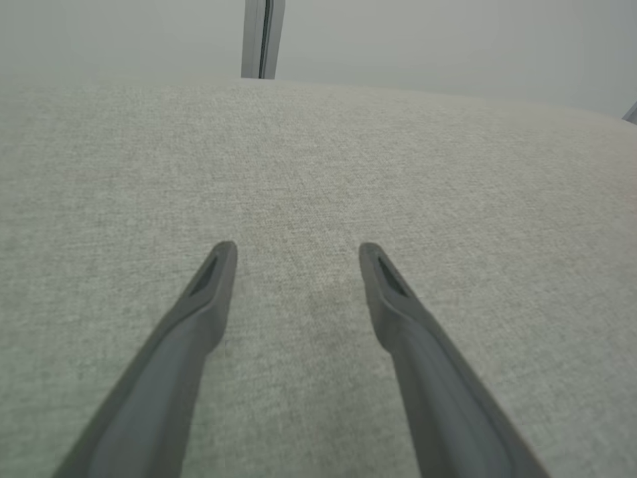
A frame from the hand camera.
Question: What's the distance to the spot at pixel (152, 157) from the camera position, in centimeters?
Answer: 15.8cm

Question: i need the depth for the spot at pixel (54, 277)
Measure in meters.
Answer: 0.105m

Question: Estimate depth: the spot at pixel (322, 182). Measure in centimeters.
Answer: 16.7cm

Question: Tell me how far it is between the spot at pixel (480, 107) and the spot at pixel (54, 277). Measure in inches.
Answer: 13.2in

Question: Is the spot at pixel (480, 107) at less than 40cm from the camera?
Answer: yes

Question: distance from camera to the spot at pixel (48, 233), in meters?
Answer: 0.115m

